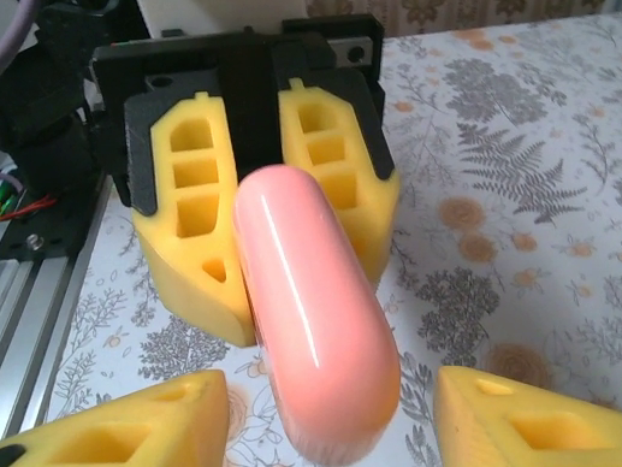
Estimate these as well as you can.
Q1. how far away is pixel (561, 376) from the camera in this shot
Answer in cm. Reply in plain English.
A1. In camera coordinates, pixel (561, 376) has a depth of 29.9 cm.

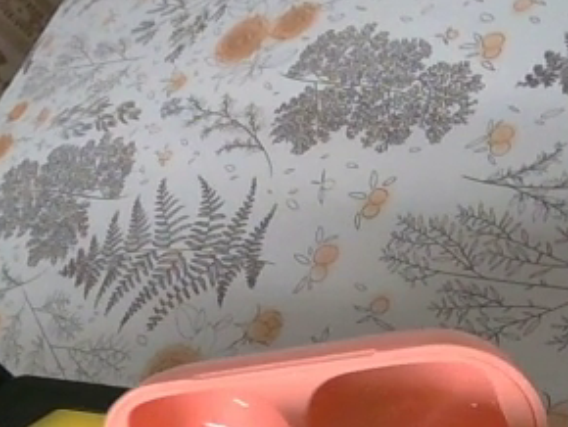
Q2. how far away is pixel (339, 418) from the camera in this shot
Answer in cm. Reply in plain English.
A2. In camera coordinates, pixel (339, 418) has a depth of 10.2 cm.

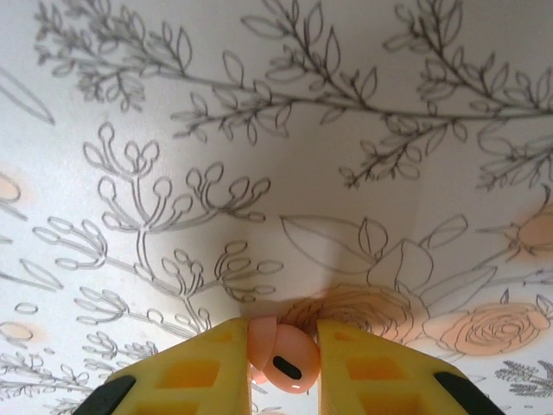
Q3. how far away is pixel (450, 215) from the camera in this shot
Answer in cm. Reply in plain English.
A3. In camera coordinates, pixel (450, 215) has a depth of 7.0 cm.

